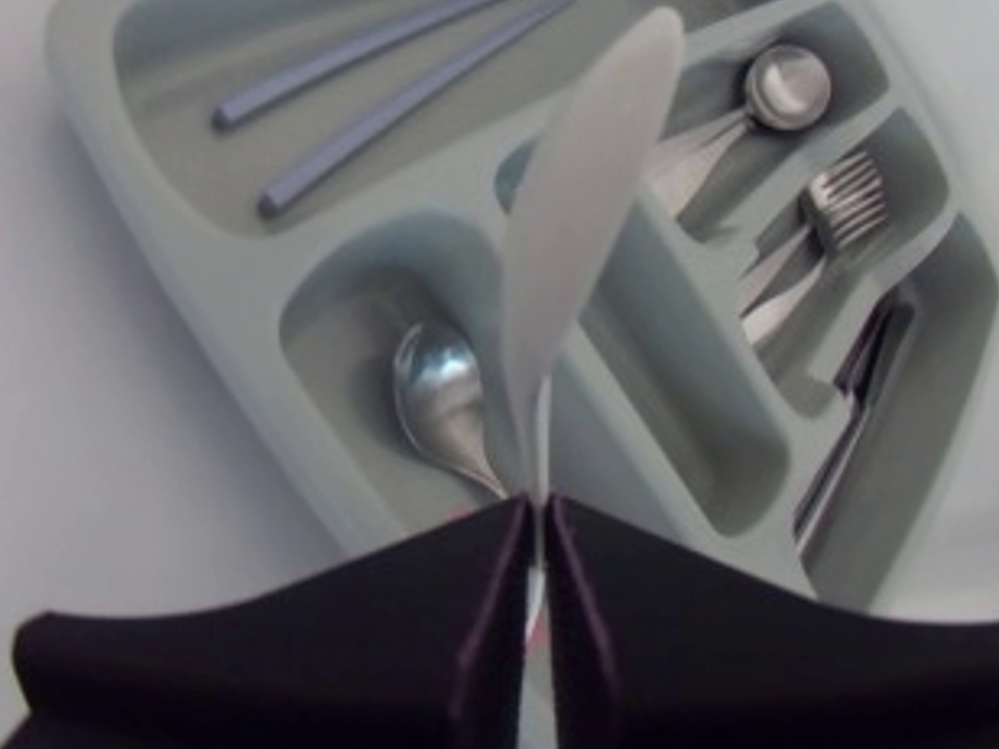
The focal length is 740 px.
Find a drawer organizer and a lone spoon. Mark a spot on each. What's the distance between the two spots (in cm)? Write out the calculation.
Drawer organizer: pixel (98, 24), depth ≈ 13.8 cm
Lone spoon: pixel (442, 390), depth ≈ 18.5 cm
Offset in the image plane ≈ 11.6 cm
Depth offset = 18.5 − 13.8 = 4.7 cm
Straight-line distance = √(offset in the image plane² + depth offset²) = √(11.6² + 4.7²) = 12.5 cm
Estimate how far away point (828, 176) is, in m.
0.337
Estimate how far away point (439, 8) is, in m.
0.247
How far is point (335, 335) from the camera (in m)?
0.184
